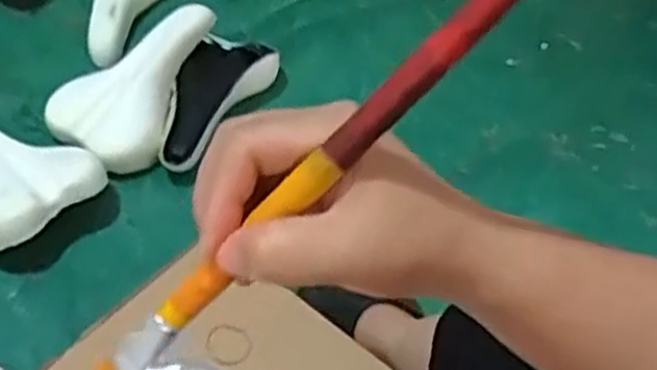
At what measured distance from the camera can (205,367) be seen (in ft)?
1.894

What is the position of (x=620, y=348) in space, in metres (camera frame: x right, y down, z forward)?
(0.112, 0.063, 0.324)

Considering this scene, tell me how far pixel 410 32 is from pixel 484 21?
1020 millimetres

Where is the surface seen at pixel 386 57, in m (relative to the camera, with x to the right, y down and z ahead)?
(0.087, -0.191, 1.217)

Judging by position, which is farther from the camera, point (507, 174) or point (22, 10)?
point (22, 10)

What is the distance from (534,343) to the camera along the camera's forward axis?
342 mm

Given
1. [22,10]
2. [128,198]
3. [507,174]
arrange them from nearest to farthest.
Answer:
[128,198], [507,174], [22,10]

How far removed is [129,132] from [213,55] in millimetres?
208

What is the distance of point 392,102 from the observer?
11.23 inches

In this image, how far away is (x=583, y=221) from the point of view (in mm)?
1065

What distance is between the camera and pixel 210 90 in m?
1.101

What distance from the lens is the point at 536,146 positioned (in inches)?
43.44

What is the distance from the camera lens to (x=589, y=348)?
0.329 m

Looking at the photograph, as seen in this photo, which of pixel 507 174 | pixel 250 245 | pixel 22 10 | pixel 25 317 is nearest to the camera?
pixel 250 245

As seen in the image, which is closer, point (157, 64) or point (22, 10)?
point (157, 64)

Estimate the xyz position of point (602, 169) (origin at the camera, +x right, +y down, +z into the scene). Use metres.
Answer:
(0.361, -0.022, 1.098)

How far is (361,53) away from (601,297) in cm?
94.0

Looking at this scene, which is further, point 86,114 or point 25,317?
point 86,114

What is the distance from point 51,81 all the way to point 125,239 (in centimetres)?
29.5

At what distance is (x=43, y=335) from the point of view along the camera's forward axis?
84.7 cm

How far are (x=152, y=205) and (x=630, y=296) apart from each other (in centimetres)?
74.0

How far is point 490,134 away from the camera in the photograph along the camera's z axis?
110.2cm

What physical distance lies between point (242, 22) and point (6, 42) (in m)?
0.352
